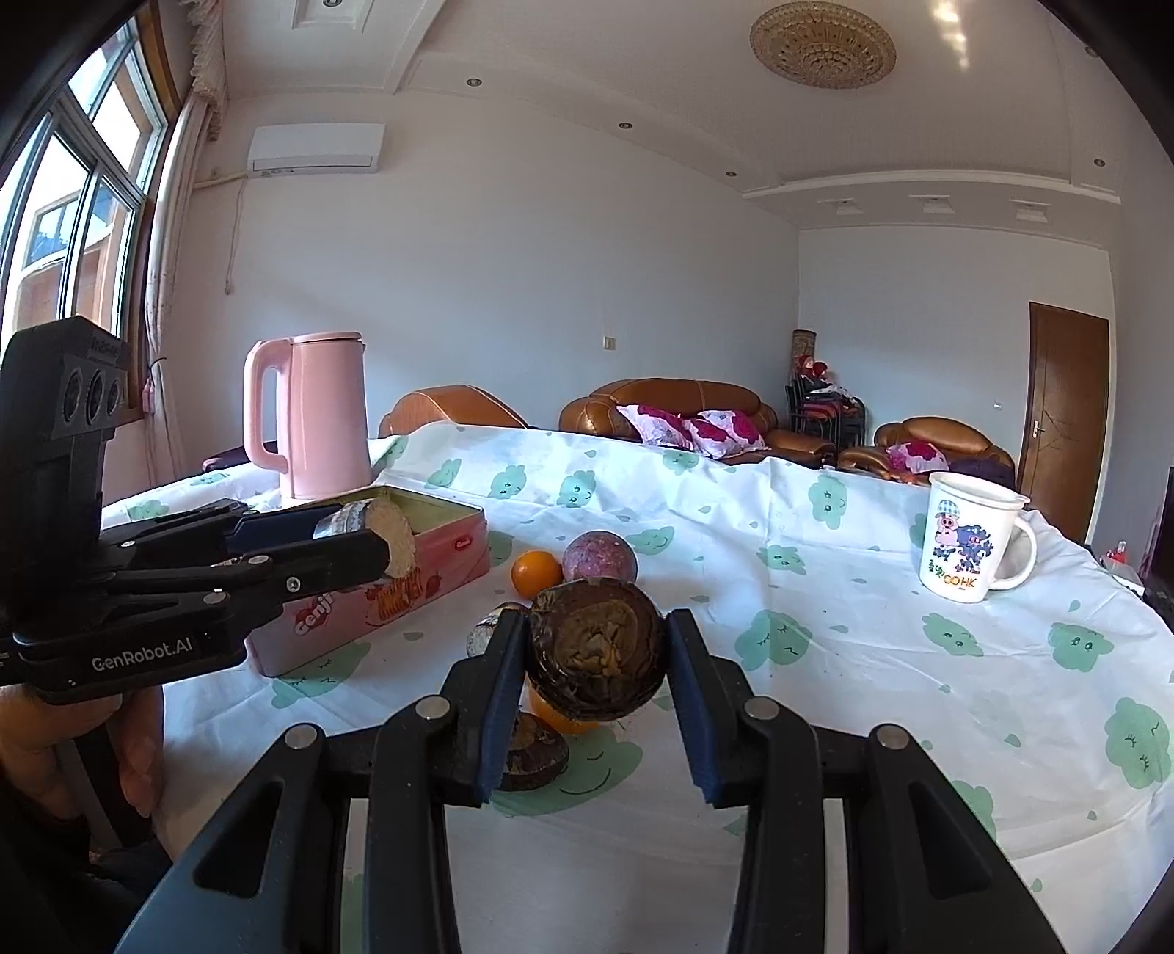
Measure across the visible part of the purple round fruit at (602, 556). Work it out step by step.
Actual size ≈ 4.8 cm
Opposite edges: (562, 556), (635, 556)
Size in pixels = 635 - 562 = 73 px
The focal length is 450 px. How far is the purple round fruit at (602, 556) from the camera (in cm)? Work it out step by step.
Distance = focal length · actual size / size in pixels = 450 · 4.8 / 73 = 29.6 cm
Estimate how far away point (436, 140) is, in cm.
197.9
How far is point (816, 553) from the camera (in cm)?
38.9
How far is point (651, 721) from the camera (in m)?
0.194
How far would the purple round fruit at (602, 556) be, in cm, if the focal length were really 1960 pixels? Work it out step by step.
Distance = focal length · actual size / size in pixels = 1960 · 4.8 / 73 = 128.9 cm
